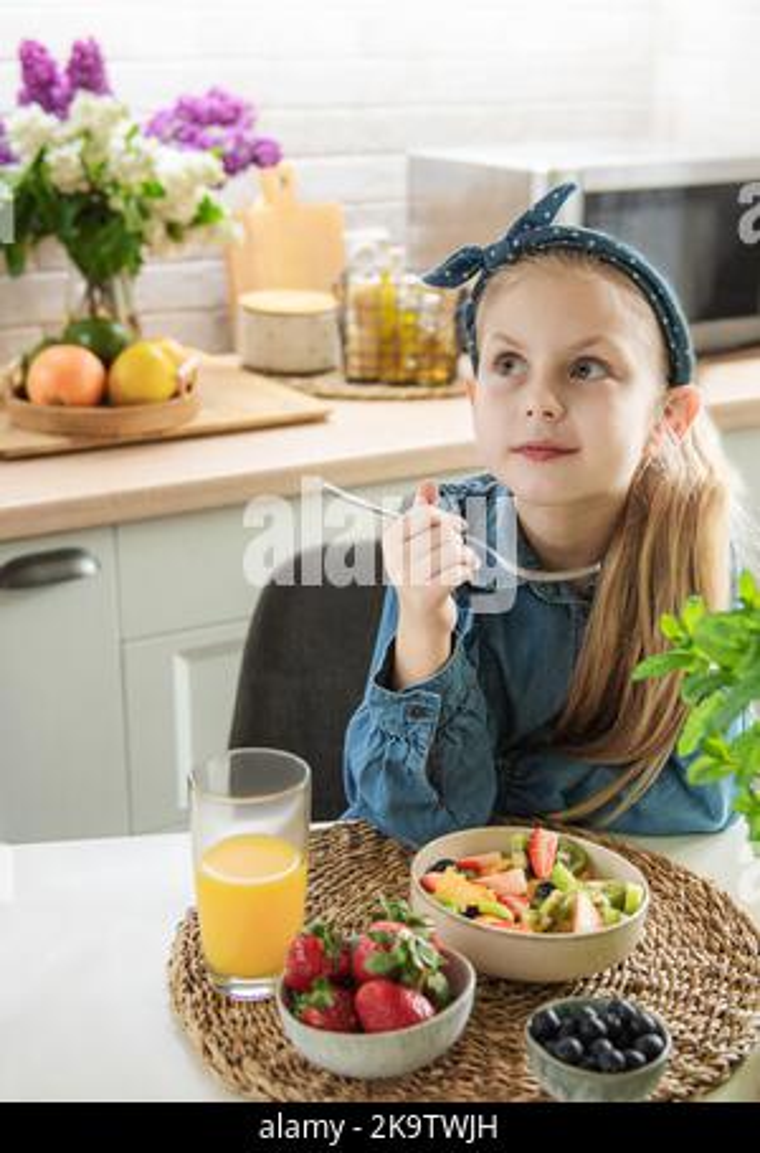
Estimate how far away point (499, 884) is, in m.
1.19
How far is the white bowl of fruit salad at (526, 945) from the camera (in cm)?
116.8
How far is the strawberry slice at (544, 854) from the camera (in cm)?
123.0
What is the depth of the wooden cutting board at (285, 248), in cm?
288.7
